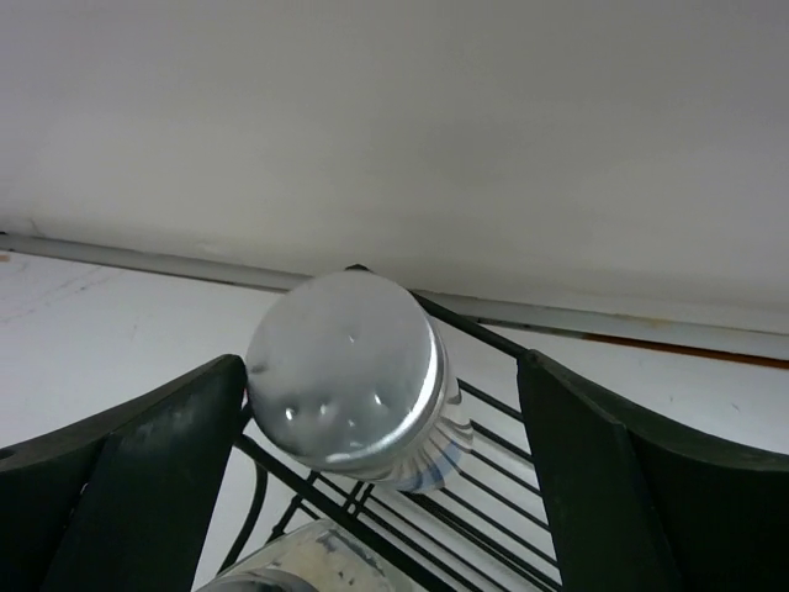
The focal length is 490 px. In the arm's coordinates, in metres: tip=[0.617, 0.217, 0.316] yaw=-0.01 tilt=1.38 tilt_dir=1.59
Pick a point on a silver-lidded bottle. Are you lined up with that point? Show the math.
Silver-lidded bottle: at (339, 382)
Spot straight below the gripper: (379, 362)
Gap right in the image ≈ -0.008 m
Gap up in the image ≈ -0.011 m
Image right, in the arm's axes = (cos(yaw), sin(yaw)) = (cos(-0.01), sin(-0.01)) = (1.000, -0.010)
Image up, in the arm's axes = (-sin(yaw), cos(yaw)) = (0.010, 1.000)
Move = gap right × image right + gap up × image up = -0.008 × (1.000, -0.010) + (-0.011) × (0.010, 1.000) = (-0.008, -0.011) m
Goal = tip + move = (0.617, 0.217) + (-0.008, -0.011) = (0.609, 0.206) m
Distance to move = √((-0.008)² + (-0.011)²) = 0.014 m
Lined up (within 0.02 m)? 0.014 < 0.02, so yes
